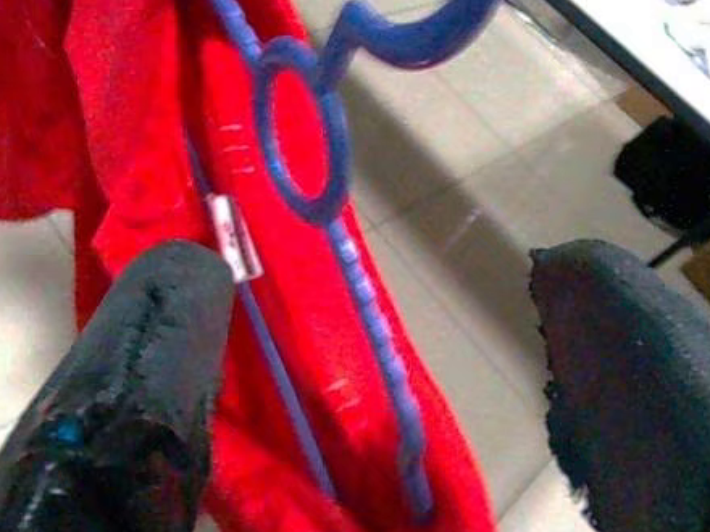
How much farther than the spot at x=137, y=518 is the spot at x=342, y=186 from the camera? ~6.0 cm
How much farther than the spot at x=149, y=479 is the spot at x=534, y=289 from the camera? ~3.8 cm
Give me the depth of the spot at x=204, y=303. ~8.2 cm
